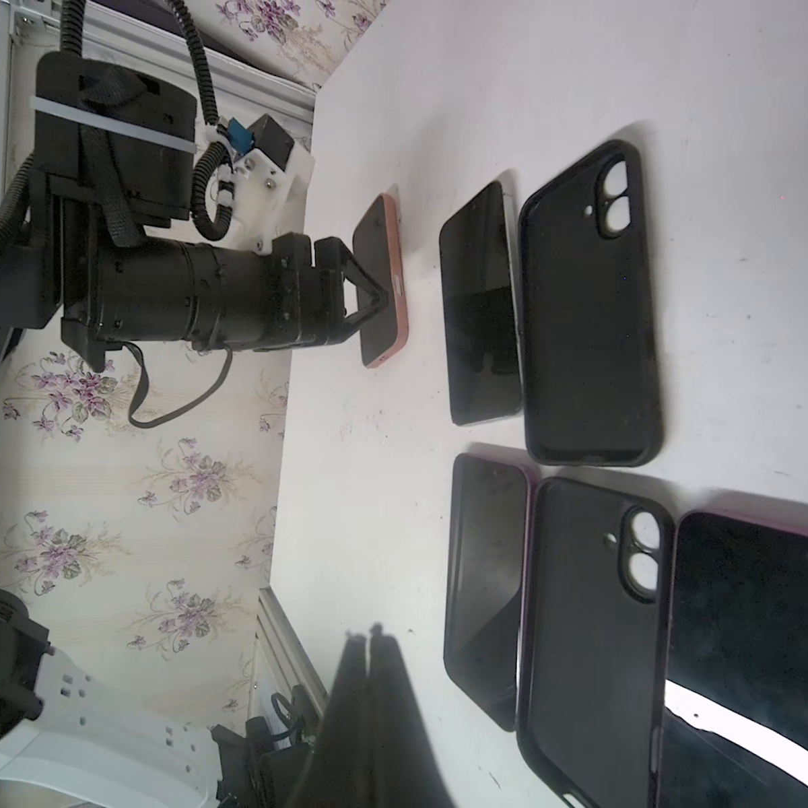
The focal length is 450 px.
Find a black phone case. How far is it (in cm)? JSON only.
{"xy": [592, 408], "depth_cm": 23.4}
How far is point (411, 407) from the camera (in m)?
0.389
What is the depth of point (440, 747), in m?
0.331
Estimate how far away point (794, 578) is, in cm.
15.6
